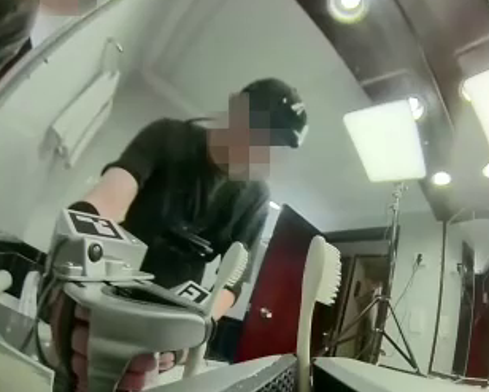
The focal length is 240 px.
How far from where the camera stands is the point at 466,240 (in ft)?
3.855

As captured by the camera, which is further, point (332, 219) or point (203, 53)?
point (332, 219)

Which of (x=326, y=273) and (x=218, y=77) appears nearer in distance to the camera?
(x=326, y=273)

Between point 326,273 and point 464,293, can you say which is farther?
point 464,293

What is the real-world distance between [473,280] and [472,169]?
28.73 inches

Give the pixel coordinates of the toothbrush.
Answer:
(307,338)

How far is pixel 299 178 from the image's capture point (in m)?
1.969

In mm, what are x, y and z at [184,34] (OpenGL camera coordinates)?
(-371, 926, -1306)

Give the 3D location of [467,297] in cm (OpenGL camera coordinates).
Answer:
(137.8, -60.9, -99.5)

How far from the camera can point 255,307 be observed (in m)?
1.581

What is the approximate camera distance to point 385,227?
1.815 m

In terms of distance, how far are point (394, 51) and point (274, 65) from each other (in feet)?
2.187

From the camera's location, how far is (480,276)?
996mm

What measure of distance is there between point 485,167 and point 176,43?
1.869 m

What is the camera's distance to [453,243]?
1.228 metres

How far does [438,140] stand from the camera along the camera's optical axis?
93.5cm

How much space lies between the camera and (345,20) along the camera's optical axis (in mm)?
746

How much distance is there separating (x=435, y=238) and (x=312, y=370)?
6.037ft
